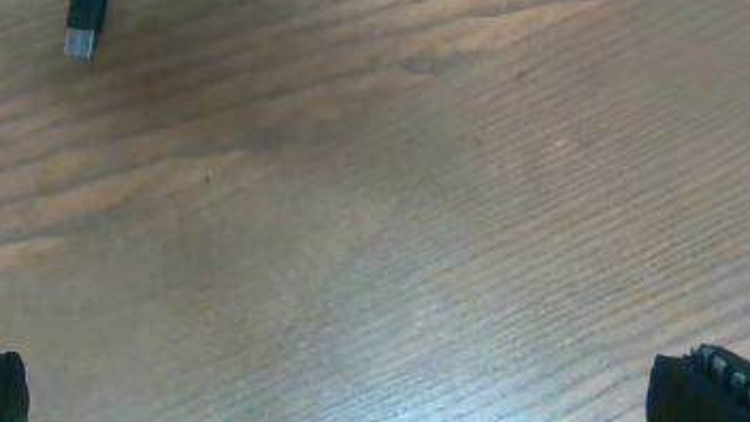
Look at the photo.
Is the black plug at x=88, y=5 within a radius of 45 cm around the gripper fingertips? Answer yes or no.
yes
